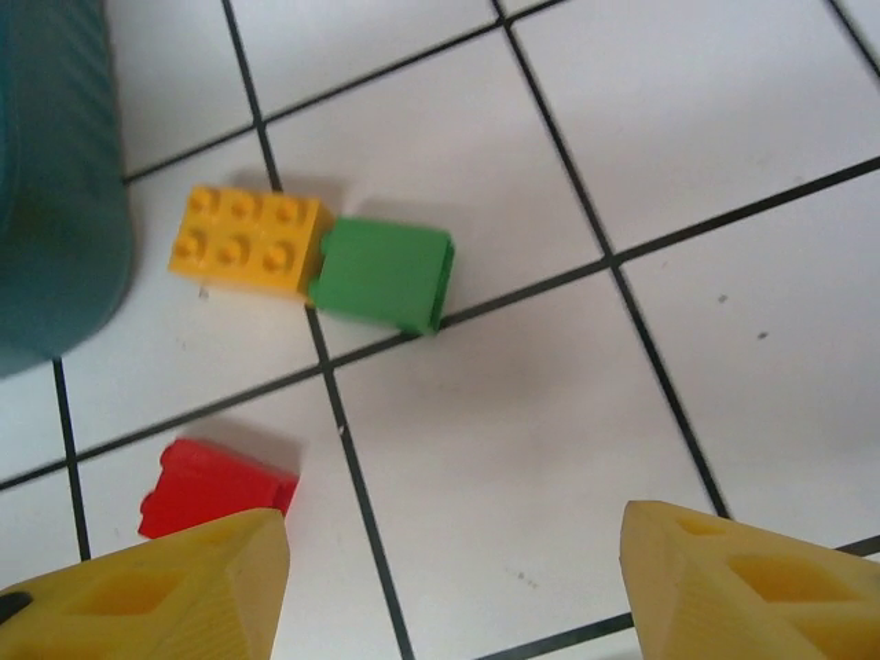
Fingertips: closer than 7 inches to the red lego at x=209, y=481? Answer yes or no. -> yes
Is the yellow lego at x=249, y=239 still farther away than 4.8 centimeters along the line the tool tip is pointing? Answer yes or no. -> yes
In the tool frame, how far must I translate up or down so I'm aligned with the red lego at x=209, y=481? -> 1.6 inches down
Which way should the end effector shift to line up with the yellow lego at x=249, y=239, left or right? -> left
